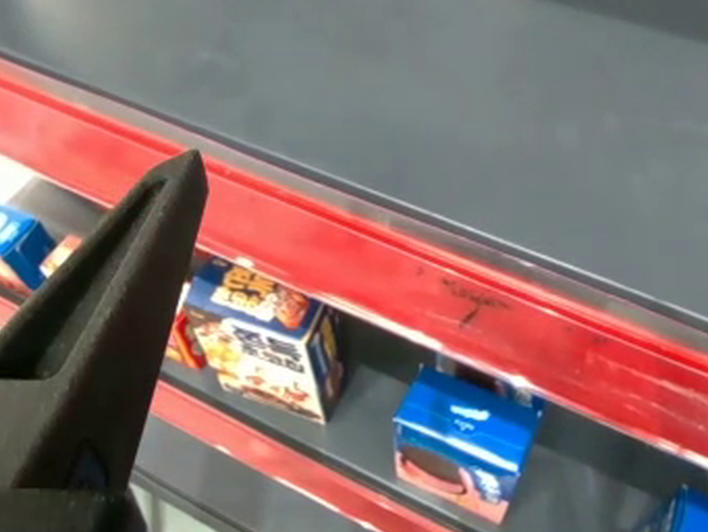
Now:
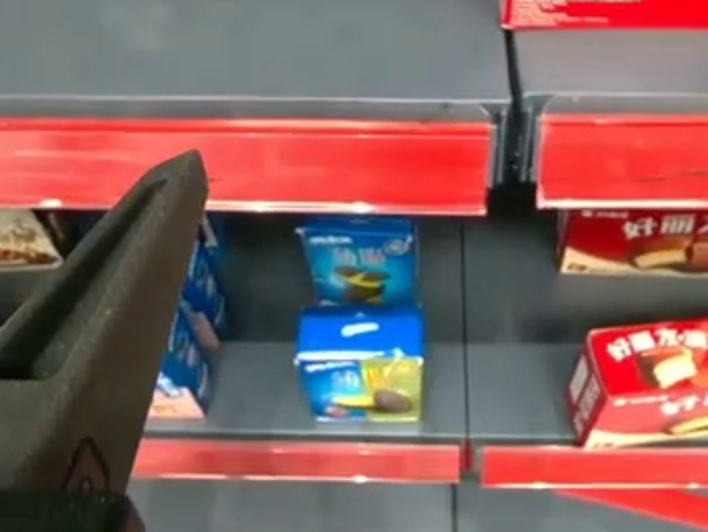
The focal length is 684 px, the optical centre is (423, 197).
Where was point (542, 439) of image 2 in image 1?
out of view
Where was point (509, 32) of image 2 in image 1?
out of view
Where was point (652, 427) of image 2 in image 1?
out of view
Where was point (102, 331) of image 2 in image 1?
on the gripper
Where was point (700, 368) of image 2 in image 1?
out of view
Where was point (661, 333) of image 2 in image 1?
out of view
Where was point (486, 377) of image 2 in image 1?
out of view
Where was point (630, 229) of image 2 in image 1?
out of view
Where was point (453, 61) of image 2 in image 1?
out of view
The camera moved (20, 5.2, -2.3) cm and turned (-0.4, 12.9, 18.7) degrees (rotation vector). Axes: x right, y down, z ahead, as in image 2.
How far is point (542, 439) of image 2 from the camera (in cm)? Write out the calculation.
In image 1: out of view, so can't triangulate
Depth ≈ 56.6 cm
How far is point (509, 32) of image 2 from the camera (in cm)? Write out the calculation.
In image 1: out of view, so can't triangulate
Depth ≈ 31.0 cm
